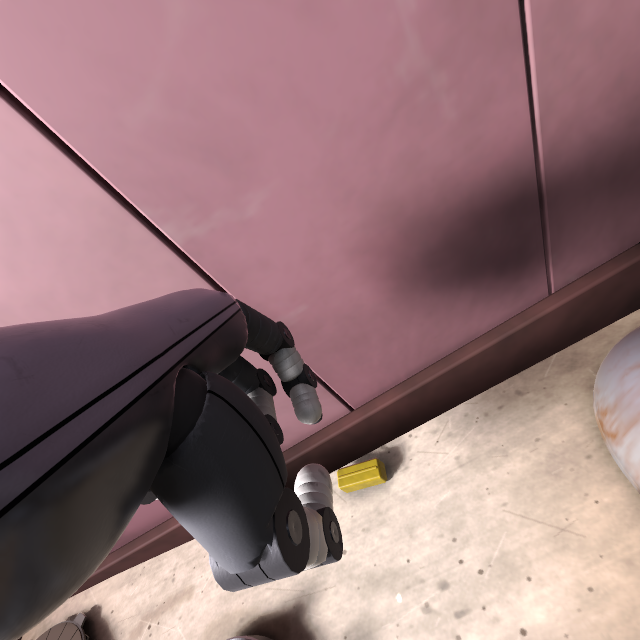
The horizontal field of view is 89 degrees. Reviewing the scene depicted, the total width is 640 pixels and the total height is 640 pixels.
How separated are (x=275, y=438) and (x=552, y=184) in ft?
0.766

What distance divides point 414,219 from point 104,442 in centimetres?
19.2

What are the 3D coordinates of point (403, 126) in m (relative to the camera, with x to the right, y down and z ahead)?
(0.042, -0.098, 0.163)

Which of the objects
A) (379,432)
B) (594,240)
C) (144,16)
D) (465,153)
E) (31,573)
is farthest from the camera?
(379,432)

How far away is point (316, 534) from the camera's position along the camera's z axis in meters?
0.102

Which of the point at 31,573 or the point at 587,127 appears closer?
the point at 31,573

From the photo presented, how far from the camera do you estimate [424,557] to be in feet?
0.475

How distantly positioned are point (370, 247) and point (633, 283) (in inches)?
9.46

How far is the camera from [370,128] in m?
0.160

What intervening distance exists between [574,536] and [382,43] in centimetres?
21.7

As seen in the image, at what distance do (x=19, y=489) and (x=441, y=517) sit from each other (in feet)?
0.531

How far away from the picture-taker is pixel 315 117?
0.152 meters

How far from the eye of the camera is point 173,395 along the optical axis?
0.067 m

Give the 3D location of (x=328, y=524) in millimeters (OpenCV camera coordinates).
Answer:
(3, 72, 114)

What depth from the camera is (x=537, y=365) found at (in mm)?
168

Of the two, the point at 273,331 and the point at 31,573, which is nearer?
the point at 31,573

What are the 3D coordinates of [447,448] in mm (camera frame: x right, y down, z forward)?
(66, 66, 167)

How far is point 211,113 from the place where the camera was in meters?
0.141

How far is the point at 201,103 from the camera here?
0.138m

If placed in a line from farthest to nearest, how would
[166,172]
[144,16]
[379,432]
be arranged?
[379,432]
[166,172]
[144,16]

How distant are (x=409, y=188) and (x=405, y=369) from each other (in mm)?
160

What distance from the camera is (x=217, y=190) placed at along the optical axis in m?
0.160

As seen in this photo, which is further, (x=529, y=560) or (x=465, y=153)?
(x=465, y=153)
